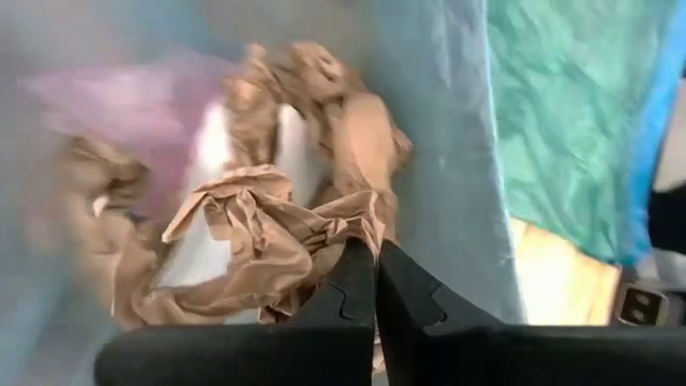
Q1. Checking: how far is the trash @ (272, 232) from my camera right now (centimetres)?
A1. Roughly 10.6 cm from the viewpoint.

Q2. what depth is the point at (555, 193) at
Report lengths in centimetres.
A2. It's about 35.7 cm away.

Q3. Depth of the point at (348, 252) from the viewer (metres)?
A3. It's 0.094 m away.

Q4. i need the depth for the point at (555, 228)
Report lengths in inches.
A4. Depth: 14.7 in.

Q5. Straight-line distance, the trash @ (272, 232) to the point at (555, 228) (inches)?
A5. I get 14.4 in.

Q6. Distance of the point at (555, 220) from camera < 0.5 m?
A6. yes

